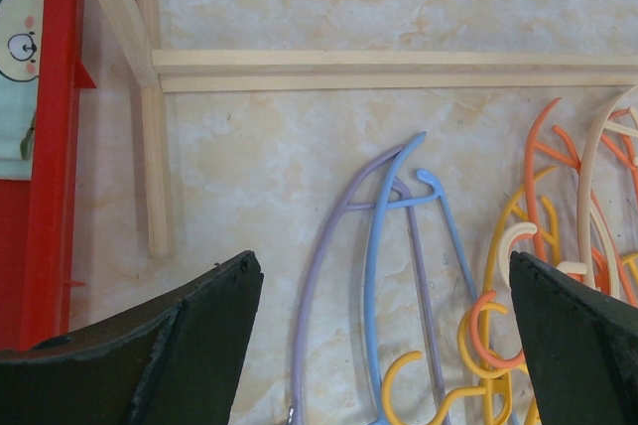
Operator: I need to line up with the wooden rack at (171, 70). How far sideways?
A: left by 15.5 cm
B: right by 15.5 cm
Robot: A
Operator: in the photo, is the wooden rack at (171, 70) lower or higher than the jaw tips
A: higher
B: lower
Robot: A
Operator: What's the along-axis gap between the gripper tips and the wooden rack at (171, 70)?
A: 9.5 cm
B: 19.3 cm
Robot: B
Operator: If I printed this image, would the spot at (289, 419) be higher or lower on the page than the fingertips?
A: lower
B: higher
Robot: A
